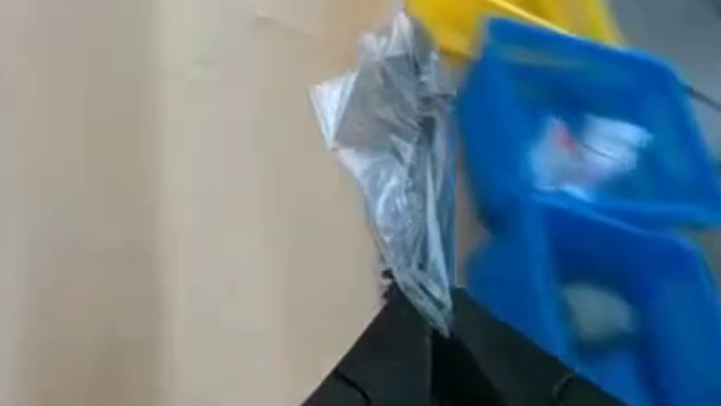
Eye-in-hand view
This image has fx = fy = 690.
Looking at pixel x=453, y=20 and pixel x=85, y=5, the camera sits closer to pixel x=85, y=5.
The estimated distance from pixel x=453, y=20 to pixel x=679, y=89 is sixteen centimetres.
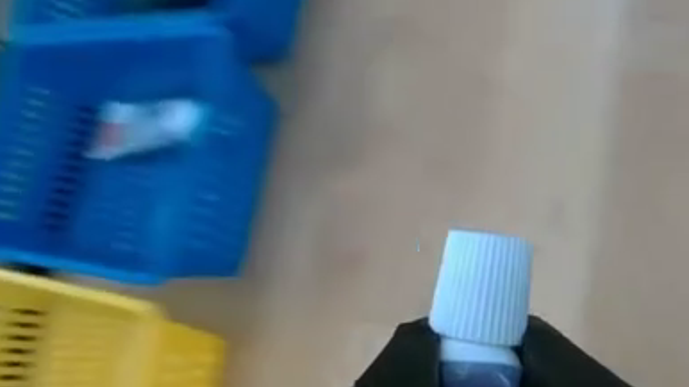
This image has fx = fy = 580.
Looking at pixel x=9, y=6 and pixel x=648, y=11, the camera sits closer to pixel x=648, y=11.
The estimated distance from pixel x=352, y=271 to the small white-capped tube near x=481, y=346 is seventeen centimetres.
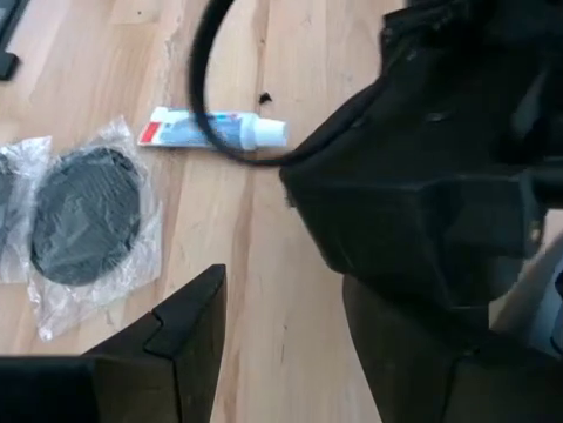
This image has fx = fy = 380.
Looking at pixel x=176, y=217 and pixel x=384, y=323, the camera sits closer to pixel x=384, y=323.
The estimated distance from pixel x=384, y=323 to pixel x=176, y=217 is eighteen centimetres.
